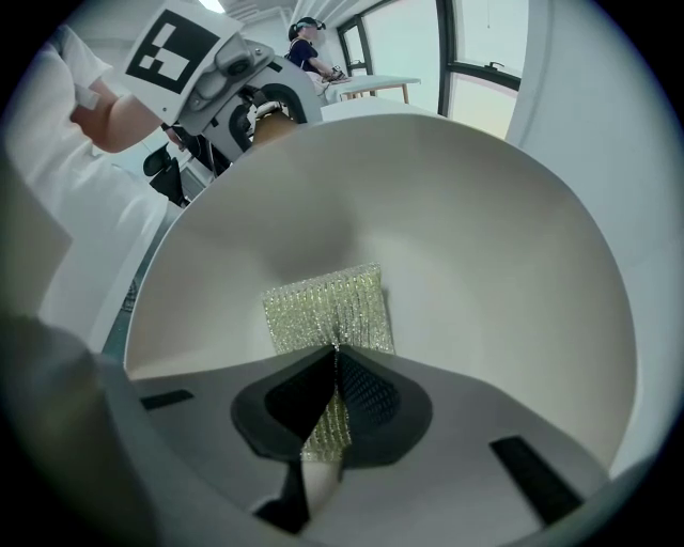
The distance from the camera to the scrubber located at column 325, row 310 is 12.5 cm.
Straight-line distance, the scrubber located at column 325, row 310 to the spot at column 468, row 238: 13.3 cm.
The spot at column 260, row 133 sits 13.0 cm from the camera.
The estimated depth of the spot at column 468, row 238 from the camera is 11.2 cm.
